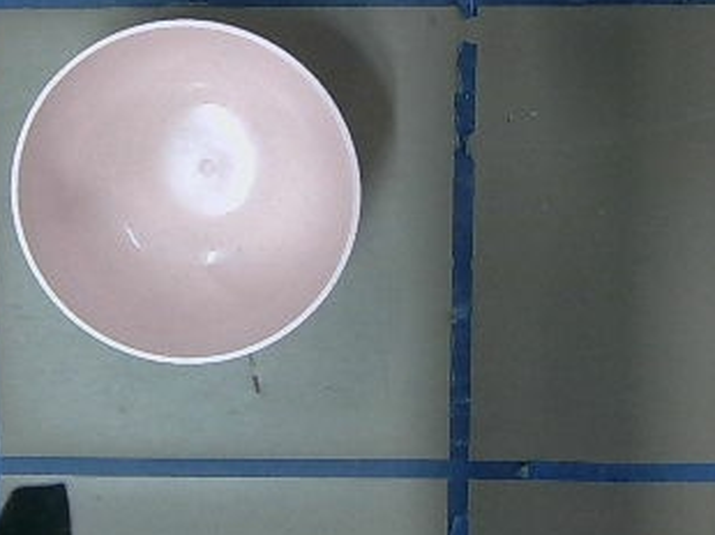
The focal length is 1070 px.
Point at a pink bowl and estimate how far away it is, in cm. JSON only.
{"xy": [185, 162], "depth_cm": 51.6}
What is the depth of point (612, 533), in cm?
54.3
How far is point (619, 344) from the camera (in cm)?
53.0
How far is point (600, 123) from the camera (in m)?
0.52
